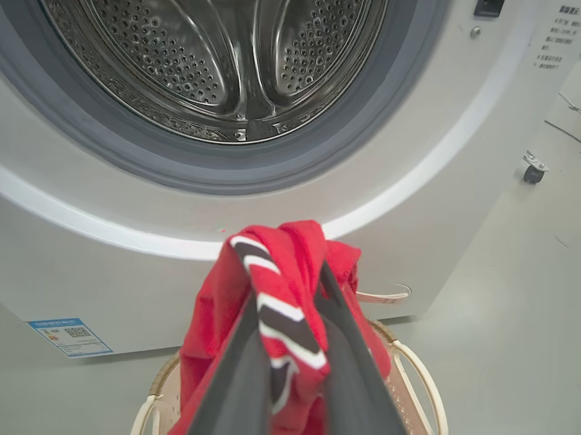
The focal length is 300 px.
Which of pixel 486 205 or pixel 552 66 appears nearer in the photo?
pixel 552 66

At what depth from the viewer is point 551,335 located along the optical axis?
0.49 meters

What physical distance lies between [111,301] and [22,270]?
0.313 feet

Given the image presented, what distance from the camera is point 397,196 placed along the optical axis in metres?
0.31

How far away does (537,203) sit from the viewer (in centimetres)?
76.6

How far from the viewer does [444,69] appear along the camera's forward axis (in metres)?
0.23

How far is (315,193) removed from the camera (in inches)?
12.19

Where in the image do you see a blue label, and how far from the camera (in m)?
(69, 336), 0.420 m

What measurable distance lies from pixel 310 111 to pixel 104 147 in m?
0.19

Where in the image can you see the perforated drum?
(218, 60)

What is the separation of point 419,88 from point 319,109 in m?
0.09

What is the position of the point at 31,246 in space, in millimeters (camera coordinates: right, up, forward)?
(-254, -29, 296)

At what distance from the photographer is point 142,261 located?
32.3cm

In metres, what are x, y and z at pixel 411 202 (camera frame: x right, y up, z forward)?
(0.127, 0.016, 0.307)

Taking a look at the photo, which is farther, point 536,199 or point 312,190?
point 536,199

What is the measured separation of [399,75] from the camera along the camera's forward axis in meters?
0.23

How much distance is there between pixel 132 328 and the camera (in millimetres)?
419

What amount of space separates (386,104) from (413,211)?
124 mm

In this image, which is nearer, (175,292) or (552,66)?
(552,66)
